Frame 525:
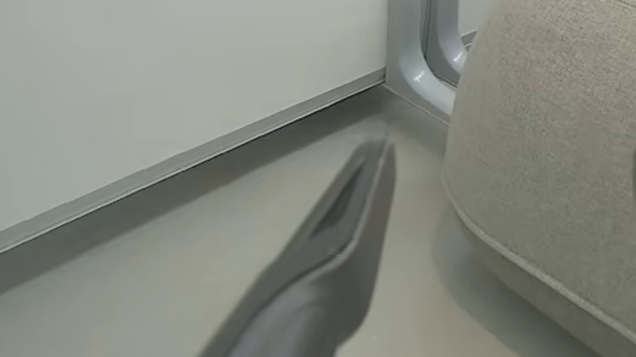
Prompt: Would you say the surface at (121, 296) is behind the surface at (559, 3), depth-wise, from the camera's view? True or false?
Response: true

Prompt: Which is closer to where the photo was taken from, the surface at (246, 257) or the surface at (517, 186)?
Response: the surface at (517, 186)

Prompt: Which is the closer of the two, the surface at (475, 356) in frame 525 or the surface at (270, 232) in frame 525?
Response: the surface at (475, 356) in frame 525

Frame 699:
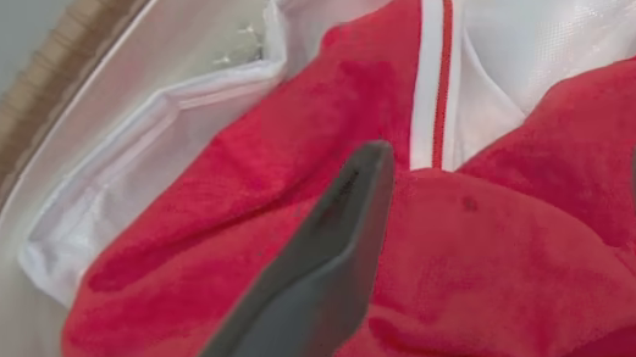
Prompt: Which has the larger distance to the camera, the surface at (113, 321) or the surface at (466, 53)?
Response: the surface at (466, 53)

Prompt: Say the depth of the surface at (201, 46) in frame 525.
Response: 56.2cm

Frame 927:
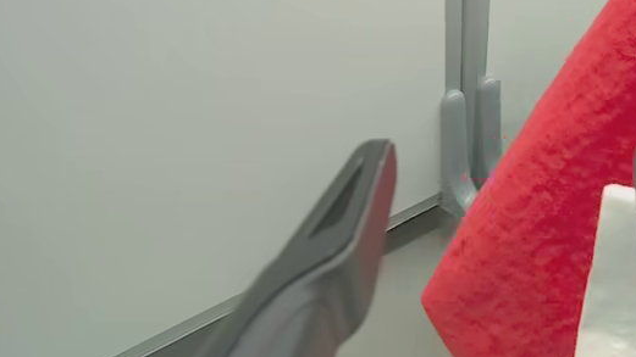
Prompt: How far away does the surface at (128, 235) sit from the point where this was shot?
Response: 65.0cm

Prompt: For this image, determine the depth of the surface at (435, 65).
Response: 76.1cm

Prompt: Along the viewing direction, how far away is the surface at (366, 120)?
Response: 73.9cm

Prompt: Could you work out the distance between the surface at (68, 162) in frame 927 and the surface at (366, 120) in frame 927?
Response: 31.0cm

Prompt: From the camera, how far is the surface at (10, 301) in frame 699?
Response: 17.3cm

